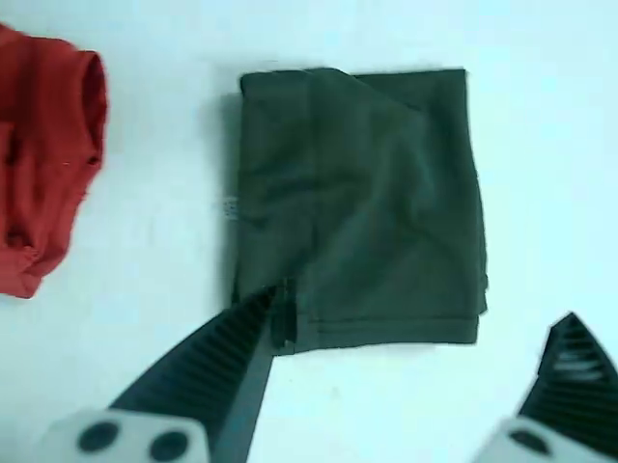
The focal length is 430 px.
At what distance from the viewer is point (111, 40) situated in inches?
9.48

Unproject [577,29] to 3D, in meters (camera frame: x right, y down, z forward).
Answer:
(0.187, -0.147, 0.315)

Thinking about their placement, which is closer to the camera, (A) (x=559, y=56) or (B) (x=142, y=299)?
(B) (x=142, y=299)

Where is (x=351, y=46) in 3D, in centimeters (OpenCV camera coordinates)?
(2.0, -11.6, 27.4)

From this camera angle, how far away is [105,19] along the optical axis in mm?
240

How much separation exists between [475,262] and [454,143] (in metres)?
0.076

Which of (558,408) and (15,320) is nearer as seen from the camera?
(558,408)

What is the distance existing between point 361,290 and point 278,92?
4.76 inches

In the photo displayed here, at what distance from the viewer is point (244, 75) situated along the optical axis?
23.4 cm

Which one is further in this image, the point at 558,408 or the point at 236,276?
the point at 236,276

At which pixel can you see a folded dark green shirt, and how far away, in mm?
(362, 203), 258 mm

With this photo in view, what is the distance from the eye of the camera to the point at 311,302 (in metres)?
0.246

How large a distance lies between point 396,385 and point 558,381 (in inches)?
8.23

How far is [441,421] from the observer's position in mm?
294

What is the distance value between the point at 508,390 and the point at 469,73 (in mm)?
221

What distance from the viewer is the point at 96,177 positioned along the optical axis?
9.41 inches

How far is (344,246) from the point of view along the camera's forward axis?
255 mm

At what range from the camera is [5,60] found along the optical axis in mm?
219
